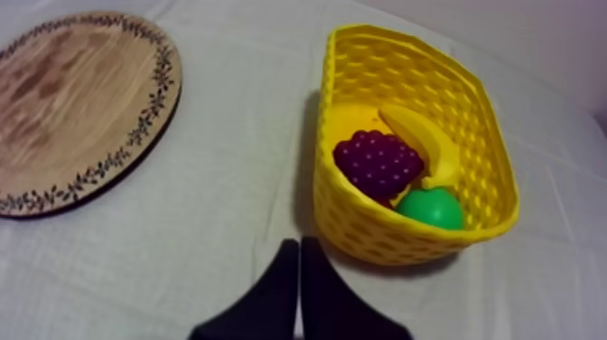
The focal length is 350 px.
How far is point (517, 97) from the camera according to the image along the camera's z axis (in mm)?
524

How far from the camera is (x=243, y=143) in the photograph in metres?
0.334

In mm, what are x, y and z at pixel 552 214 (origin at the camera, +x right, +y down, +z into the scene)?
(326, 59, 397)

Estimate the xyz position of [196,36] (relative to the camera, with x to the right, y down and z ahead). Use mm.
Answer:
(-147, -169, 400)

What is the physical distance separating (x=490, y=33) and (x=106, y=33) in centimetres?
61.1

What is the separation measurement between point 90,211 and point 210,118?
149mm

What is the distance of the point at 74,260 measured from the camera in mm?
232

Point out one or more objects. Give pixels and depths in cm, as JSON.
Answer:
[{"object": "banana", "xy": [421, 140], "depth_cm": 35.4}, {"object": "green fruit", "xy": [430, 207], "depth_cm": 27.5}, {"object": "grapes", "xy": [378, 163], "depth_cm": 31.0}]

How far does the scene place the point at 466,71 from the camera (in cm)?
33.2

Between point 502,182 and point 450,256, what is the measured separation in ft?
0.305

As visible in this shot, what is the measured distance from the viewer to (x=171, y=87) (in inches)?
13.08

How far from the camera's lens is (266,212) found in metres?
0.302

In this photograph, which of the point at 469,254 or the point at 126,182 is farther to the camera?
the point at 469,254

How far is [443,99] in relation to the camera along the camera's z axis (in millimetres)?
364

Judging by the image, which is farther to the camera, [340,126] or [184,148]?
[340,126]

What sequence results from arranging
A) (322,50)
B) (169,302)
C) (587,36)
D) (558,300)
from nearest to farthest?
(169,302) → (558,300) → (322,50) → (587,36)

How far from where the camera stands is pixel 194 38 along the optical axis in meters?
0.397

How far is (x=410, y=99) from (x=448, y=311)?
23.1 cm
